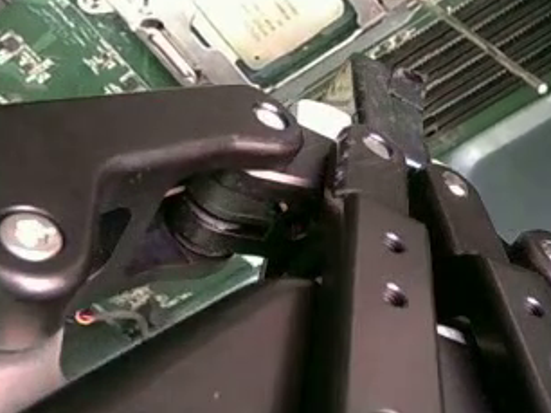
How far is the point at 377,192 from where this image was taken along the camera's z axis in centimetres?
10.8

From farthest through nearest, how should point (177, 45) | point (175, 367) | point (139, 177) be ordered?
point (177, 45) → point (139, 177) → point (175, 367)

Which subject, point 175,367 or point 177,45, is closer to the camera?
point 175,367

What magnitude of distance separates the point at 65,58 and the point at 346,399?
202 mm

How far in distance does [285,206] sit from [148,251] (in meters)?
0.023

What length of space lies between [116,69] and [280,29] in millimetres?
59

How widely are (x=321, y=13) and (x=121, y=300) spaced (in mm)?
151

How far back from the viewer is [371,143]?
0.399 feet

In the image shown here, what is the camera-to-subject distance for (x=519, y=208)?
8.91 inches

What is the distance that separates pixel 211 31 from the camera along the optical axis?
0.747 feet

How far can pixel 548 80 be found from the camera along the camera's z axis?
24.3 centimetres

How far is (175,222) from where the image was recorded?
0.110 metres

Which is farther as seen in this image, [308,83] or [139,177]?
[308,83]

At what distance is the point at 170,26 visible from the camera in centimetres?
22.6

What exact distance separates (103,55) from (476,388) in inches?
7.41

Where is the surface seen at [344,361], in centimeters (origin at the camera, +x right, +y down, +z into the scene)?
(0.7, 1.5, 7.2)

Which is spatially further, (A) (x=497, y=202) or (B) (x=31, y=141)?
(A) (x=497, y=202)

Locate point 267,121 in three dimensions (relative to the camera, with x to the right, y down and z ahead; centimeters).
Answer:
(-0.1, -1.3, 11.1)

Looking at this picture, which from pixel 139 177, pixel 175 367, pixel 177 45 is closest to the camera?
pixel 175 367

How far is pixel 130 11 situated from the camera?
226mm

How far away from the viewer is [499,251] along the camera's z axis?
112 mm

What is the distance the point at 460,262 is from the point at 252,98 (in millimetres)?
41

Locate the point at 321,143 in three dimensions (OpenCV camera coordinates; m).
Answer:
(0.008, -0.011, 0.124)
